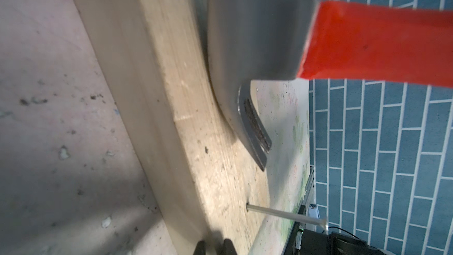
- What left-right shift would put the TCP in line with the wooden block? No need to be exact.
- Probably 2 cm to the left.
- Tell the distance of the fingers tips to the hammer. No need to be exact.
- The hammer is 10 cm away.
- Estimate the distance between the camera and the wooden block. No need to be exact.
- 6 cm, roughly.
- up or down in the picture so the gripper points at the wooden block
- The gripper should go up.
